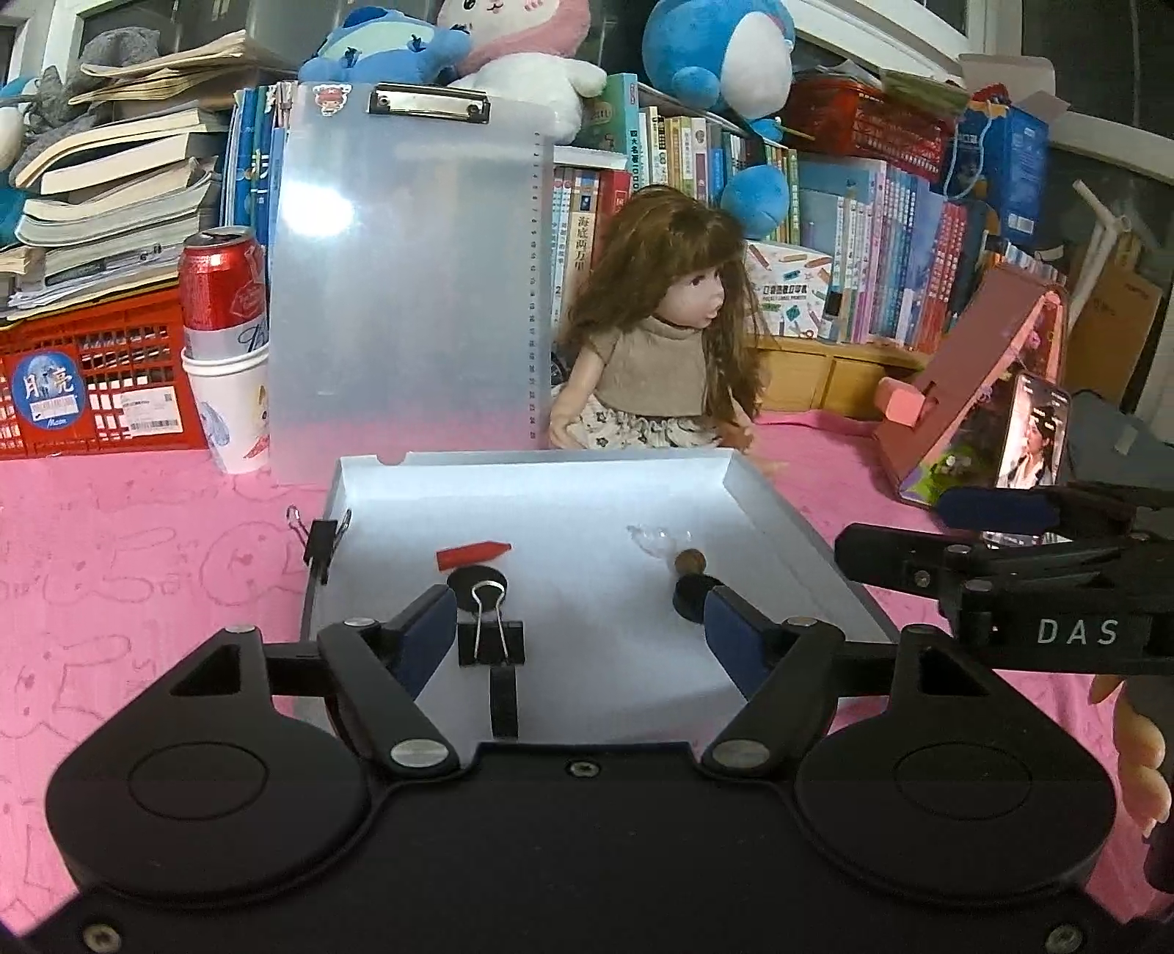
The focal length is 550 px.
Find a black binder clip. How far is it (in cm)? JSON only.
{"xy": [490, 637], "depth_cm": 25.9}
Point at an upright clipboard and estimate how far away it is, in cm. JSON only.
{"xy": [412, 287], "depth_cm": 38.8}
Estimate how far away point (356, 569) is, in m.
0.295
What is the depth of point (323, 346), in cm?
36.5
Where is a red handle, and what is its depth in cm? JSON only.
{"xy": [473, 557], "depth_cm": 31.4}
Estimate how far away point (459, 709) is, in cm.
23.1
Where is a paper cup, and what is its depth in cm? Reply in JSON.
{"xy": [230, 410], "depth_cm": 34.0}
